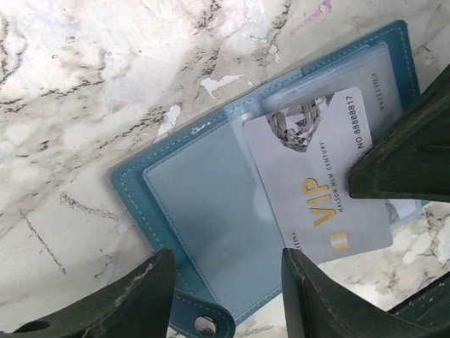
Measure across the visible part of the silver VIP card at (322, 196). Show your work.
Real size ≈ 8.4 cm
Opposite edges: (300, 104), (337, 258)
Apparent size = √((337 - 300)² + (258 - 104)²) = 158 px
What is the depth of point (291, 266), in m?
0.120
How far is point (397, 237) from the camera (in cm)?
23.9
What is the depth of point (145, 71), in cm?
15.0
